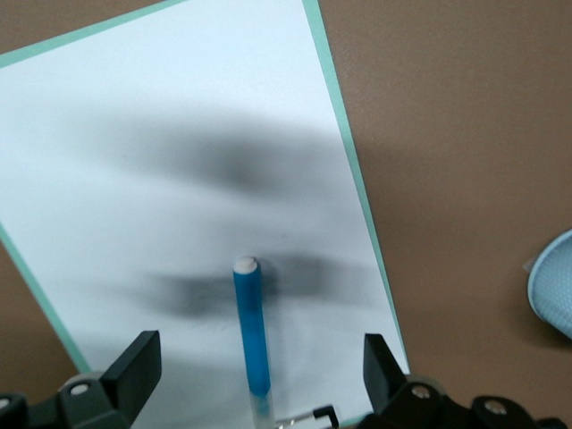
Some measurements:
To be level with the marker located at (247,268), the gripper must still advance 5.5 cm.
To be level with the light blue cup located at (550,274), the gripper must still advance 6.3 cm.
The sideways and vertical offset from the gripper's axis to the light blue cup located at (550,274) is 18.5 cm to the right and 1.4 cm up.
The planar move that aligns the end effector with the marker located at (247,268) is 1.4 cm to the left and 2.1 cm up.
